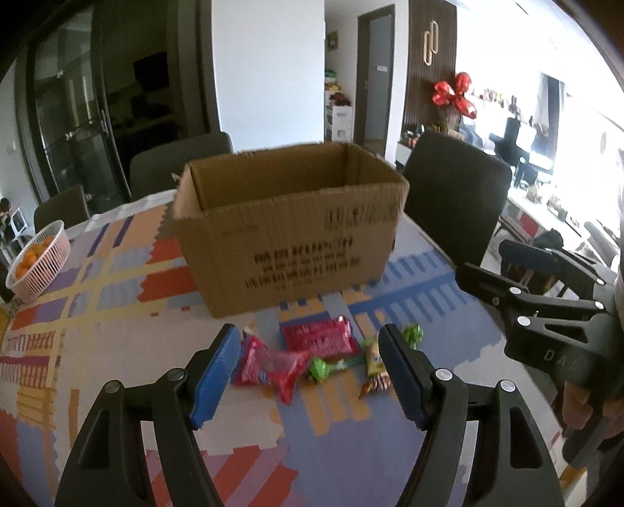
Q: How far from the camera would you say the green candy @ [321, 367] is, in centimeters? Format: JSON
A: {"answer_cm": 21.4}
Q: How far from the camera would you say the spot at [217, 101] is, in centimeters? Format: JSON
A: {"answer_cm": 98.9}
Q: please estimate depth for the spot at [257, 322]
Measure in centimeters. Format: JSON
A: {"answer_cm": 27.8}
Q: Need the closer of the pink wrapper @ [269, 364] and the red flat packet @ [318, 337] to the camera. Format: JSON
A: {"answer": "pink wrapper"}
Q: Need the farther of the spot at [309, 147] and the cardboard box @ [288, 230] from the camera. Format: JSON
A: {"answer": "spot at [309, 147]"}
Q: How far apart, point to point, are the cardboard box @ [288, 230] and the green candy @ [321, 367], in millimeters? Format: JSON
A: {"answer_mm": 132}
